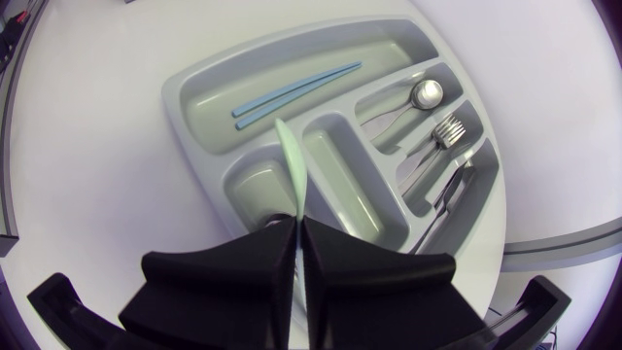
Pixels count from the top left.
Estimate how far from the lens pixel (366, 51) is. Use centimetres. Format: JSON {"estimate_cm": 27.4}
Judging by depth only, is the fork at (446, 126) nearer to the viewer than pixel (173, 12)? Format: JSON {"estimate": false}
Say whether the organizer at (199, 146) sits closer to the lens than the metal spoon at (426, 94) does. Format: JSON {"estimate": true}
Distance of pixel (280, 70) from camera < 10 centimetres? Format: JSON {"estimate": false}
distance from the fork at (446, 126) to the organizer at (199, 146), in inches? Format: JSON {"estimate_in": 12.0}
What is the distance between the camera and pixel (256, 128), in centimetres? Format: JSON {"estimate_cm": 19.1}
